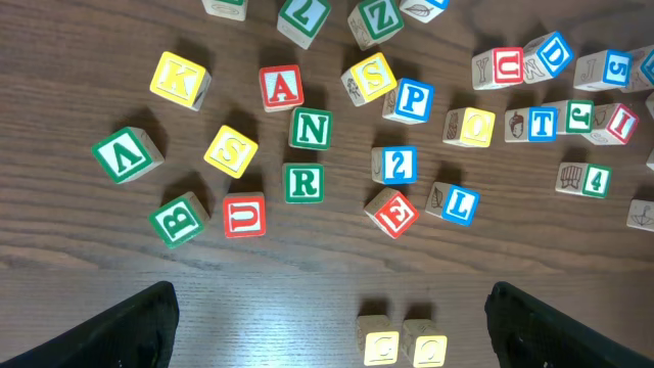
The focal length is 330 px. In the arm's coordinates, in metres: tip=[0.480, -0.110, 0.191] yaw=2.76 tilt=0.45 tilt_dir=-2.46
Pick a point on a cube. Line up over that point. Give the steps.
Cube: at (232, 148)
Going straight down, the gripper lands at: (276, 207)
Offset right in the image ~ -0.034 m
Offset up in the image ~ 0.049 m
Image right, in the arm's axes = (cos(yaw), sin(yaw)) = (cos(2.76), sin(2.76)) = (-0.928, 0.372)
Image up, in the arm's axes = (-sin(yaw), cos(yaw)) = (-0.372, -0.928)
Move = offset right * image right + offset up * image up = -0.034 * (-0.928, 0.372) + 0.049 * (-0.372, -0.928) = (0.013, -0.058) m
Goal = tip + move = (0.480, -0.110) + (0.013, -0.058) = (0.493, -0.168) m
Distance to move = sqrt(0.013**2 + (-0.058)**2) = 0.059 m
Already lined up (within 0.02 m)? 0.059 >= 0.02, so no
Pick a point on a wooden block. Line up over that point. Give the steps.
Wooden block: at (178, 220)
Going straight down, the gripper lands at: (276, 207)
Offset right in the image ~ -0.073 m
Offset up in the image ~ -0.003 m
Image right, in the arm's axes = (cos(yaw), sin(yaw)) = (cos(2.76), sin(2.76)) = (-0.928, 0.372)
Image up, in the arm's axes = (-sin(yaw), cos(yaw)) = (-0.372, -0.928)
Move = offset right * image right + offset up * image up = -0.073 * (-0.928, 0.372) + (-0.003) * (-0.372, -0.928) = (0.069, -0.024) m
Goal = tip + move = (0.480, -0.110) + (0.069, -0.024) = (0.549, -0.134) m
Distance to move = sqrt(0.069**2 + (-0.024)**2) = 0.073 m
Already lined up (within 0.02 m)? 0.073 >= 0.02, so no
